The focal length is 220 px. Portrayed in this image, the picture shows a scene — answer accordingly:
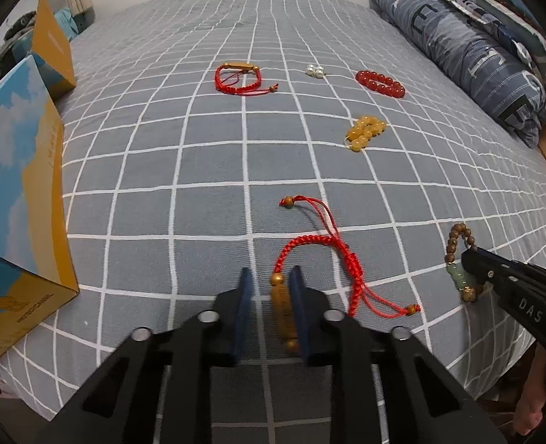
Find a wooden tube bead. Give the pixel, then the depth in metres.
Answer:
(281, 308), 0.110 metres

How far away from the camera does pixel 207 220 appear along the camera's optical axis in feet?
0.44

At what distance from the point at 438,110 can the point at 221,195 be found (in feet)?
1.18

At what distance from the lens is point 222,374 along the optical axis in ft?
0.30

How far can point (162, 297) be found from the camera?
108 millimetres

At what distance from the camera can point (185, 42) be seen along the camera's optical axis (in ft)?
0.98

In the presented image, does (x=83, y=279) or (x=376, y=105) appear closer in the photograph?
(x=83, y=279)

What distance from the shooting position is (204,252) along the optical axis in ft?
0.41

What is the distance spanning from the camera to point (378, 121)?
0.19m

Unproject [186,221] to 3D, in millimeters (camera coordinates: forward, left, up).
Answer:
(132, 54, 0)

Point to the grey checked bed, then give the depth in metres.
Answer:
[214,173], 0.148 metres

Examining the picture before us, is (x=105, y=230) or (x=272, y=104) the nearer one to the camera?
(x=105, y=230)

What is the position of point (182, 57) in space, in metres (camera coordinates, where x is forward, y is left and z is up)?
(0.252, 0.138, 0.253)

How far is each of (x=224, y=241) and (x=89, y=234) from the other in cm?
10.4

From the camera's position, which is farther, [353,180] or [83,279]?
[353,180]

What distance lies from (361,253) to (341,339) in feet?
0.24

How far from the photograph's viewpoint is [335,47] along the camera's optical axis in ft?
1.10

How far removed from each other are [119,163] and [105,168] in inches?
0.57

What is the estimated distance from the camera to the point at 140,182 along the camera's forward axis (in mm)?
141
